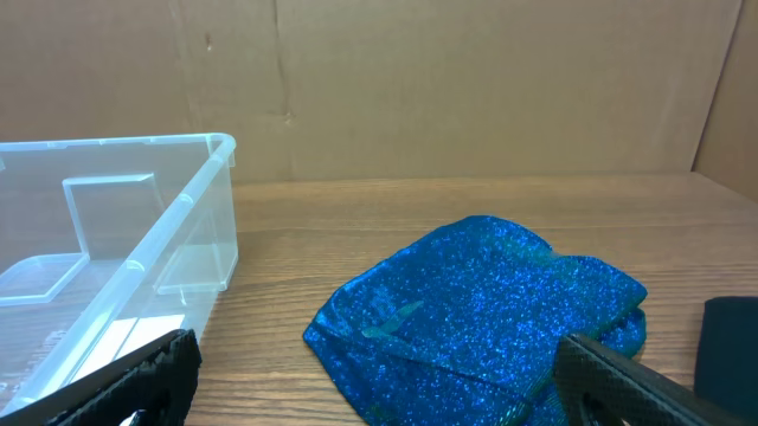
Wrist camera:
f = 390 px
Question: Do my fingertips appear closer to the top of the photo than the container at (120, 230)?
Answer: no

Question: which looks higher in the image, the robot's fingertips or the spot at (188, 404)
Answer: the robot's fingertips

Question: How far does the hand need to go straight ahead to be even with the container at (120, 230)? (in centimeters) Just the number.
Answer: 30.0

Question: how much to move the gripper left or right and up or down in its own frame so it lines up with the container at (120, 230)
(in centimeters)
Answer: 28.4 left / 12.2 down

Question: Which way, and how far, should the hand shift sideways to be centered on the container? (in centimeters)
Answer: 28.4 left

